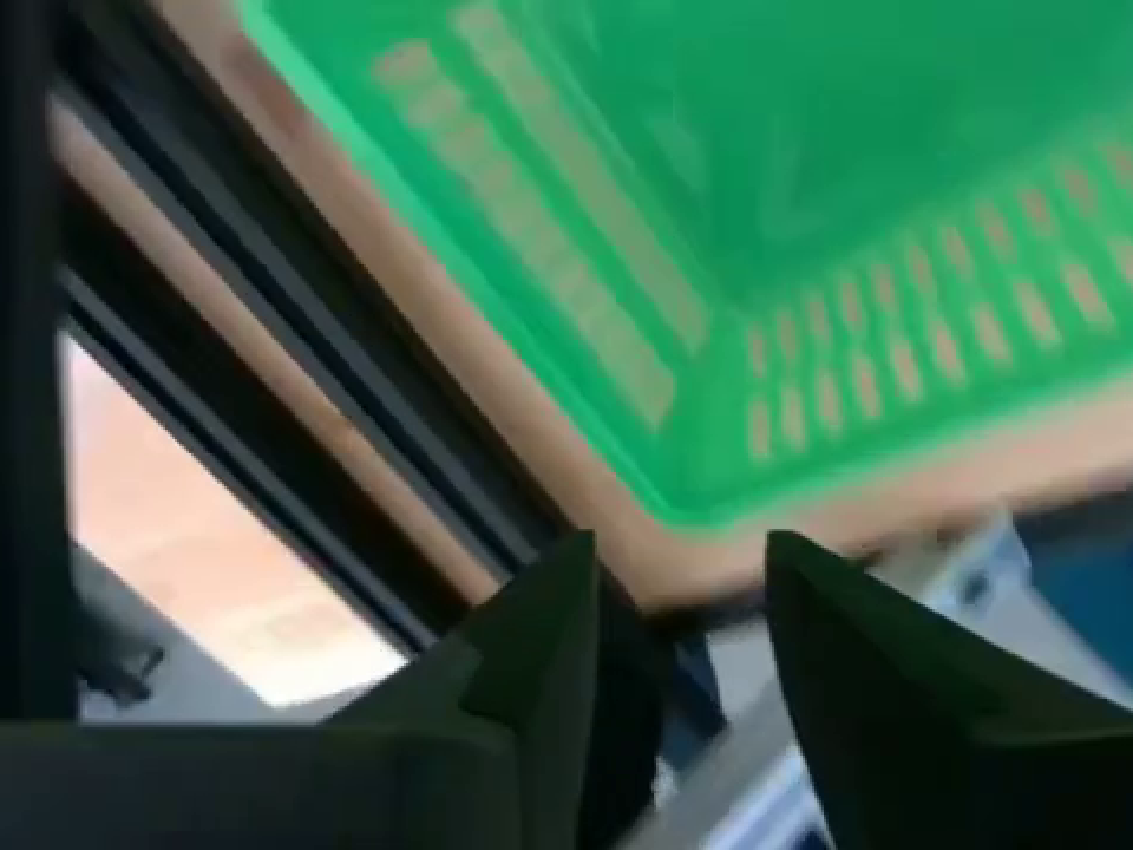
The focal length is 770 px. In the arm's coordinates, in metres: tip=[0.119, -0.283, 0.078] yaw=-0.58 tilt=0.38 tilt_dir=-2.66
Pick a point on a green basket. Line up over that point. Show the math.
Green basket: at (820, 225)
Spot straight below the gripper: (722, 264)
Error right in the picture ≈ 0.020 m
Error up in the picture ≈ 0.011 m
Picture right, in the arm's axes = (cos(yaw), sin(yaw)) = (cos(-0.58), sin(-0.58)) = (0.836, -0.548)
Picture up, in the arm's axes = (-sin(yaw), cos(yaw)) = (0.548, 0.836)
Move = error right × picture right + error up × picture up = 0.020 × (0.836, -0.548) + 0.011 × (0.548, 0.836) = (0.023, -0.002) m
Target = tip + move = (0.119, -0.283) + (0.023, -0.002) = (0.142, -0.285) m
Distance to move = √(0.023² + (-0.002)²) = 0.023 m
Lined up to begin with (within 0.02 m)? 0.023 ≥ 0.02, so no
